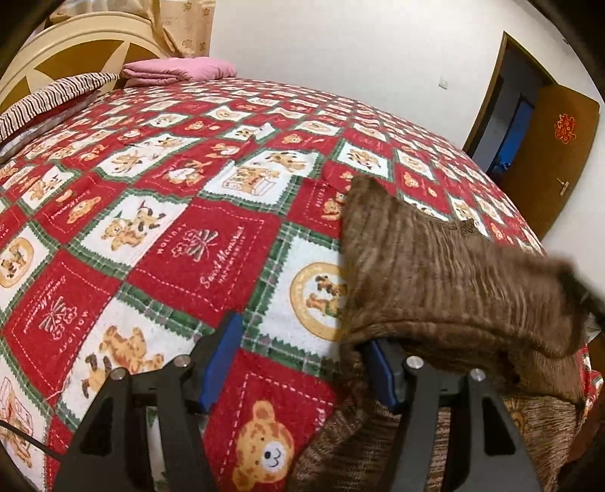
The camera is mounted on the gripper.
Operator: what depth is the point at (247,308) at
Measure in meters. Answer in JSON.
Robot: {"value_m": 0.119}
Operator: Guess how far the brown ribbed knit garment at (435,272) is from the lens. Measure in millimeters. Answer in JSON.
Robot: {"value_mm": 146}
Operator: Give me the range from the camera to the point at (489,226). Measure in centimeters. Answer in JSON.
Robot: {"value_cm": 29.0}
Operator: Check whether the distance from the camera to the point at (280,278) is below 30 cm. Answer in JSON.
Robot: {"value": true}
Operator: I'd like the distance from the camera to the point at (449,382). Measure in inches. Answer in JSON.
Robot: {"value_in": 2.4}
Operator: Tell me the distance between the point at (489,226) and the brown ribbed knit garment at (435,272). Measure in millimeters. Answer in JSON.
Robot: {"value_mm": 280}
